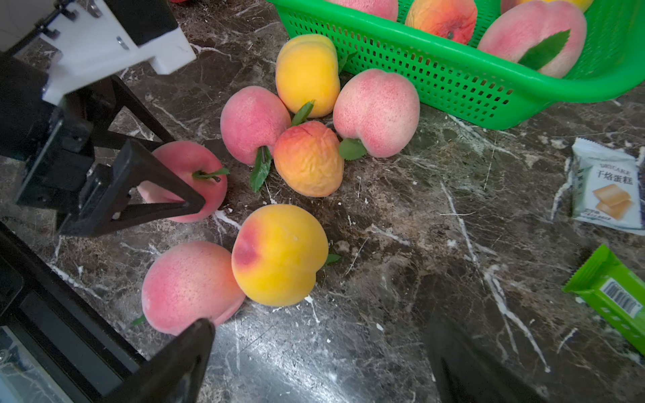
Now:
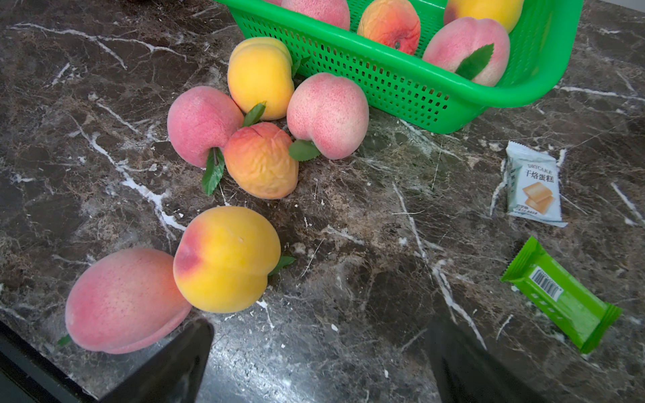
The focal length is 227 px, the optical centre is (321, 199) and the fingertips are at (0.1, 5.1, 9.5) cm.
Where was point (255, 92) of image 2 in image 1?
[304, 91]
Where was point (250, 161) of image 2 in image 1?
[300, 160]
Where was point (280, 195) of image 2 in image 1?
[326, 193]
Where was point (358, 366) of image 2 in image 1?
[404, 367]
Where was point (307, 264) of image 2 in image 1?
[351, 262]
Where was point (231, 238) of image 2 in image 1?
[287, 236]
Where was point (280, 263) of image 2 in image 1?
[327, 261]
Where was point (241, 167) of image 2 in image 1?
[291, 166]
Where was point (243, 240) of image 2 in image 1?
[298, 238]
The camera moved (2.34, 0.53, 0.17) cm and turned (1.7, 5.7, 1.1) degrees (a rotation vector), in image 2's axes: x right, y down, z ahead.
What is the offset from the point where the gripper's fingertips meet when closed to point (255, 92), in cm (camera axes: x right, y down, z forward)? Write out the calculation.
Same point in image 1: (304, 91)
Lens distortion: small
With the camera's turn undone = (304, 91) rotated by (-1.7, -5.7, -1.1) degrees = (279, 98)
Parallax in x = 279 - 255 = 24 px
Pixels from centre = 279 - 321 = -42 px
Depth = (focal length * move right - pixels from centre * move ahead) / parallax = (227 * 2.34 - (-42) * 0.17) / 24 = (531.18 - (-7.14)) / 24 = 538.32 / 24 = 22.4 cm
Right of the camera ≈ -6.5 cm
Down from the camera ≈ -9.9 cm
From the fingertips = (right, down, depth) - fingertips = (-6.5, -9.9, 22.4) - (0.1, 5.1, 9.5) = (-6.6, -15.0, 12.9) cm
Is that point where the fingertips would close? no
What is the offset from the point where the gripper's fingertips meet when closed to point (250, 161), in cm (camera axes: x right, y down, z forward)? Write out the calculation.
Same point in image 1: (300, 160)
Lens distortion: small
With the camera's turn undone = (300, 160) rotated by (-1.7, -5.7, -1.1) degrees = (276, 167)
Parallax in x = 276 - 250 = 26 px
Pixels from centre = 276 - 321 = -45 px
Depth = (focal length * move right - pixels from centre * move ahead) / parallax = (227 * 2.34 - (-45) * 0.17) / 26 = (531.18 - (-7.65)) / 26 = 538.83 / 26 = 20.7 cm
Right of the camera ≈ -6.5 cm
Down from the camera ≈ -3.2 cm
From the fingertips = (right, down, depth) - fingertips = (-6.5, -3.2, 20.7) - (0.1, 5.1, 9.5) = (-6.6, -8.3, 11.2) cm
Is that point where the fingertips would close? no
